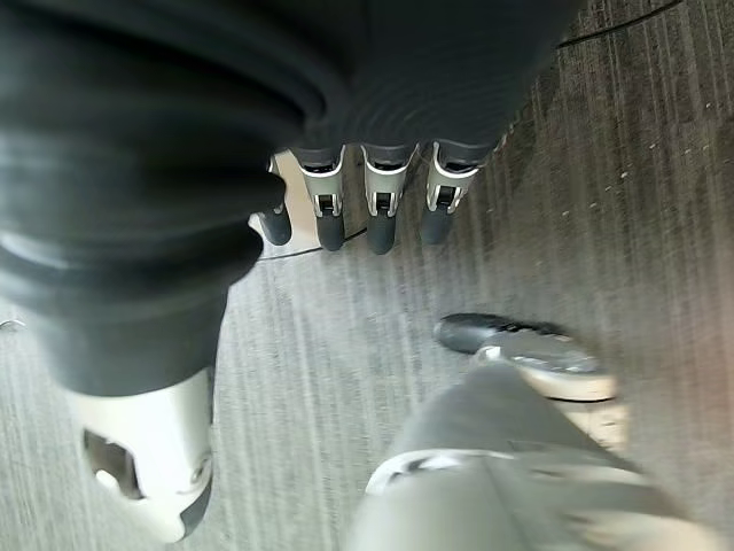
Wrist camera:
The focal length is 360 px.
estimated depth of the spot at pixel (572,68): 52.3 cm.
the spot at pixel (239,109) z distance from camera: 4.9 cm.
depth reading for the spot at pixel (702,287): 51.7 cm.
the spot at pixel (615,204) ↔ the spot at pixel (702,287) distance: 17.2 cm.
depth of the spot at pixel (346,479): 61.1 cm.
the spot at pixel (615,204) depth from viewpoint: 52.5 cm.
